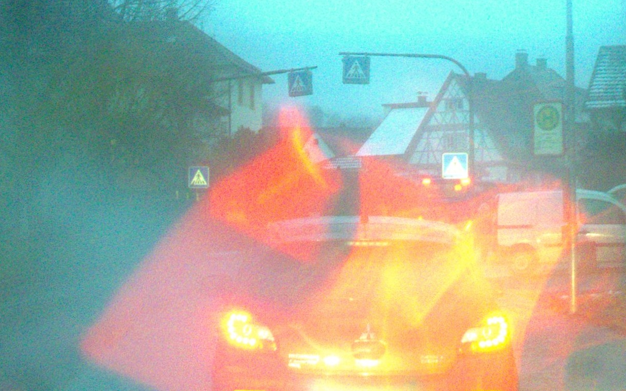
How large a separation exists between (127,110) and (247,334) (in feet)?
143

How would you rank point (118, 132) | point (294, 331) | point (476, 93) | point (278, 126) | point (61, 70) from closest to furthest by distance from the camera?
point (294, 331)
point (61, 70)
point (476, 93)
point (118, 132)
point (278, 126)

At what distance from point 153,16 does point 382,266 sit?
2974 centimetres

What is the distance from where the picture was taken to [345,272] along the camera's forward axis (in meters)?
8.67

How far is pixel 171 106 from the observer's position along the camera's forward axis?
53.7 m

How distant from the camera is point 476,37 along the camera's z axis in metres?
52.8

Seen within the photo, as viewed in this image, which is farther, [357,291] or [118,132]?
[118,132]

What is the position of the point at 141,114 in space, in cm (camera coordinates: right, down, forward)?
(-492, -230, 5097)

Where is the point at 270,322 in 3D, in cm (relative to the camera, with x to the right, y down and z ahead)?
(-21, 62, 871)

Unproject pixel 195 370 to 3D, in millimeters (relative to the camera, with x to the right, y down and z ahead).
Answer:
(-569, 840, 8569)

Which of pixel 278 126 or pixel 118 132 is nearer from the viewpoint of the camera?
pixel 118 132

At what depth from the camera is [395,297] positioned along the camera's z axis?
8.62m

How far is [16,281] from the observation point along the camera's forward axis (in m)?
31.1

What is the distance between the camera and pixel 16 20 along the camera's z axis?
3839 centimetres

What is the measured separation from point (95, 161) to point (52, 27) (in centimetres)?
2813

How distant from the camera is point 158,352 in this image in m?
8.65

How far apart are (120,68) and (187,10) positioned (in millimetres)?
2981

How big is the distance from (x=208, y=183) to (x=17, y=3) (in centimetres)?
2466

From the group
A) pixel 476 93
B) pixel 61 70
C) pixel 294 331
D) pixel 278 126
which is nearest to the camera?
pixel 294 331

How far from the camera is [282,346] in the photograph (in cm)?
868

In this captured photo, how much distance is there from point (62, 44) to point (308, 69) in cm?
2353

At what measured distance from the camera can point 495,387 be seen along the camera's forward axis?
861cm

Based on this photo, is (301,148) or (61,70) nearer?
(61,70)
